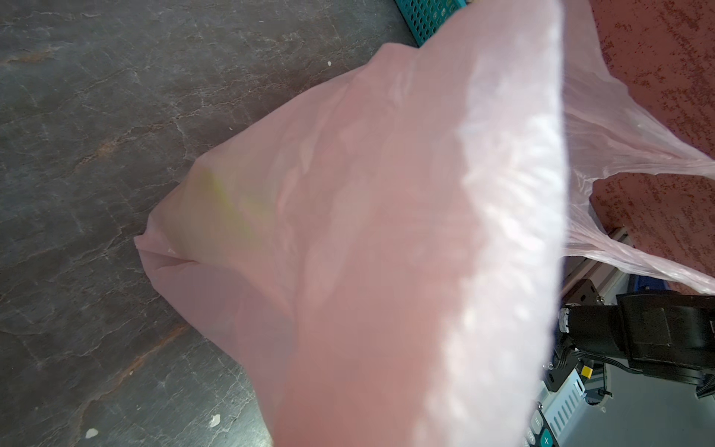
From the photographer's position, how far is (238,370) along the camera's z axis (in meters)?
0.223

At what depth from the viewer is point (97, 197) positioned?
21.8 centimetres

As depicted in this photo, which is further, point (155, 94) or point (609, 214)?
point (609, 214)

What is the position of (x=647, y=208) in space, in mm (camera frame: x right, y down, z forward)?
(583, -25, 499)

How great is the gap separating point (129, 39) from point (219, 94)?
0.097 meters

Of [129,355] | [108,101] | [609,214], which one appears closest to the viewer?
[129,355]

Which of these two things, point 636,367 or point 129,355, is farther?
point 636,367

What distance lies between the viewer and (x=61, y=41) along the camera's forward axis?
24.0 cm

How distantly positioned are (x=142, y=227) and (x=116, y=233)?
0.019m

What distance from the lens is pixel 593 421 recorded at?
36.0cm

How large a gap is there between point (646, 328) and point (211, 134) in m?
0.514

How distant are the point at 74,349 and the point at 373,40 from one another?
0.484 meters

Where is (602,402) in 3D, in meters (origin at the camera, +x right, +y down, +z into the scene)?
(0.372, 0.254, 0.376)

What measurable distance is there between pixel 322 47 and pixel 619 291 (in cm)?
65.6

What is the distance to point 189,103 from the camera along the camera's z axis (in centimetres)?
26.9

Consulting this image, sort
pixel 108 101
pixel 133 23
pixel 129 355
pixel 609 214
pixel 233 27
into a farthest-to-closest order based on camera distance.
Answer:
pixel 609 214
pixel 233 27
pixel 133 23
pixel 108 101
pixel 129 355

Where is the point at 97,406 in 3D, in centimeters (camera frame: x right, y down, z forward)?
(-19.1, 12.8, 18.6)

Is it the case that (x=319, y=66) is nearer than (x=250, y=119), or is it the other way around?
(x=250, y=119)

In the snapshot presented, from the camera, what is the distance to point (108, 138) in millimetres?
233

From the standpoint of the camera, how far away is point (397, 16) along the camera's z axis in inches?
17.38

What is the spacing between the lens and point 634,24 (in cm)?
44.1

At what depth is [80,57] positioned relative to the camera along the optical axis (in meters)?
0.242

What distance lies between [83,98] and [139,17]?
0.110 metres
